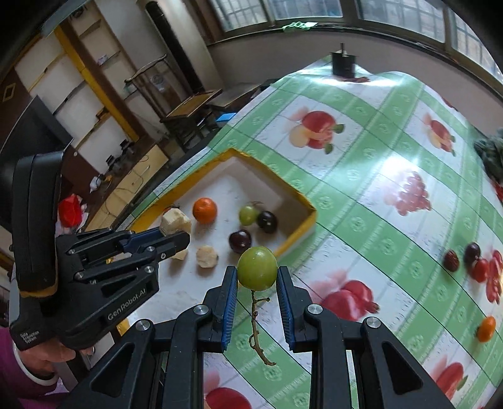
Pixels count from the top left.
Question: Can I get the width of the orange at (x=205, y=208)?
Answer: I'd say 34 millimetres.

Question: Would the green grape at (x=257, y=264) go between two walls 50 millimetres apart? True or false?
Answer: true

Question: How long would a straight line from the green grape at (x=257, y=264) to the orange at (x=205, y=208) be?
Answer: It's about 166 millimetres.

